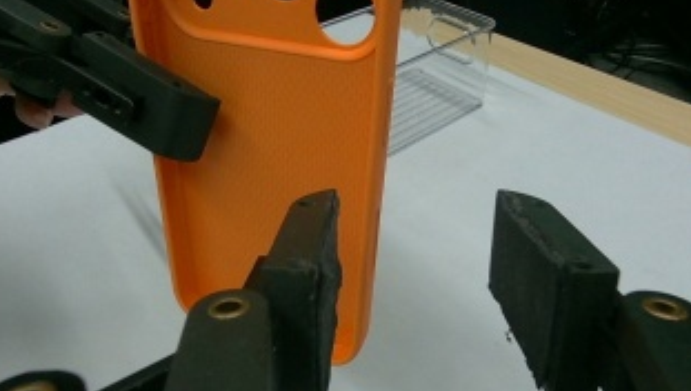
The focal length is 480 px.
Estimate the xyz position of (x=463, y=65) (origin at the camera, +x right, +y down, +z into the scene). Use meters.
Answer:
(0.100, -0.110, 0.405)

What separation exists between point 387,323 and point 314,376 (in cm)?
19.7

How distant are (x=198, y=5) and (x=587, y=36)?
1796 mm

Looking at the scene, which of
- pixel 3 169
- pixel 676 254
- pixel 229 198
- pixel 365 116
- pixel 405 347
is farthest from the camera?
pixel 3 169

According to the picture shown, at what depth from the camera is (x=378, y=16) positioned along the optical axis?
115mm

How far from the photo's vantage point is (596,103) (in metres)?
0.431

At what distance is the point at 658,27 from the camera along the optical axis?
5.408 ft

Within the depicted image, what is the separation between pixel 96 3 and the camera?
165mm

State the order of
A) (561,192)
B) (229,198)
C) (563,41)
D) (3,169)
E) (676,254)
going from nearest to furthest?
(229,198) < (676,254) < (561,192) < (3,169) < (563,41)

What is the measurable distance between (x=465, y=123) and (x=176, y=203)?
282 millimetres

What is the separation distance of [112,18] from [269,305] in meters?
0.139

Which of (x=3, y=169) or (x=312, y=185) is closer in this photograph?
(x=312, y=185)

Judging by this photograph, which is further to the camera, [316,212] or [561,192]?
[561,192]

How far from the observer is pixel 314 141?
0.142 metres

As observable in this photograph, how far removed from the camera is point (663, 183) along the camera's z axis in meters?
0.321

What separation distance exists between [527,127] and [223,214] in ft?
0.966

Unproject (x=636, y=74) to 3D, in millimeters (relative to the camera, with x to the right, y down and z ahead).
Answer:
(991, -412, 1579)

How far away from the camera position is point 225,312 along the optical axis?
0.222 feet

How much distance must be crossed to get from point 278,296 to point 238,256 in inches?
4.18

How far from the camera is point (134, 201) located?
35.9 cm

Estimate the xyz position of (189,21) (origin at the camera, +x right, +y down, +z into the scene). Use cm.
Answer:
(-4.5, -5.1, 14.3)

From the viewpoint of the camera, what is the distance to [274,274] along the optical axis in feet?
0.226
